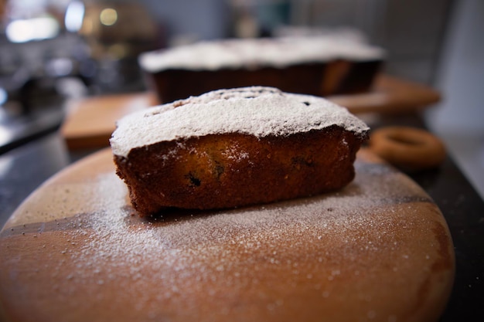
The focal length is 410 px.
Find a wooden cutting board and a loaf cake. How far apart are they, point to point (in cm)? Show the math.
Wooden cutting board: pixel (110, 109), depth ~ 45.7 cm
Loaf cake: pixel (236, 149), depth ~ 24.7 cm
Offset in the image plane ~ 15.3 cm
Depth offset = 45.7 - 24.7 = 21.0 cm
Total distance = sqrt(offset in the image plane**2 + depth offset**2) = sqrt(15.3**2 + 21.0**2) = 26.0 cm
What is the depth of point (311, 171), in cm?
26.4
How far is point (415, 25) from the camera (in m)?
0.635
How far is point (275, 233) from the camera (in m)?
0.233
